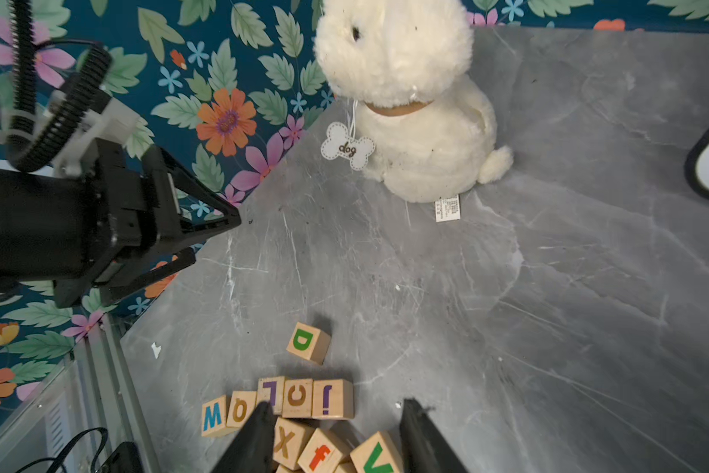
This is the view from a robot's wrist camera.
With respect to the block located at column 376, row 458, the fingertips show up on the left side of the frame.
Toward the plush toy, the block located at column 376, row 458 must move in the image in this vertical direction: up.
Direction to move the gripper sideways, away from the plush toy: left.
